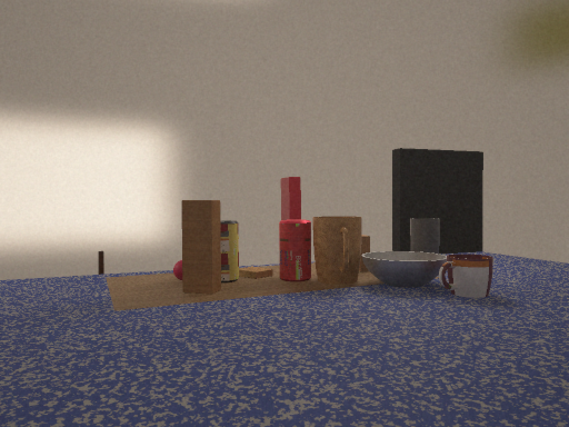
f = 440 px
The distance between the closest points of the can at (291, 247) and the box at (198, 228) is 141 mm.
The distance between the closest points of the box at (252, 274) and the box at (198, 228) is 125 mm.
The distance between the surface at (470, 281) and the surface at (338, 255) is 237 mm.
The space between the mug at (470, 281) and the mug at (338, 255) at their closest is 160 mm.
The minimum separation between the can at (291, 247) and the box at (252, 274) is 31 mm.
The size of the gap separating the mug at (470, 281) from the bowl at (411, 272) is 10 mm.
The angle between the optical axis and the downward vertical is 89 deg.
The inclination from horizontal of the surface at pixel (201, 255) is 90 deg.
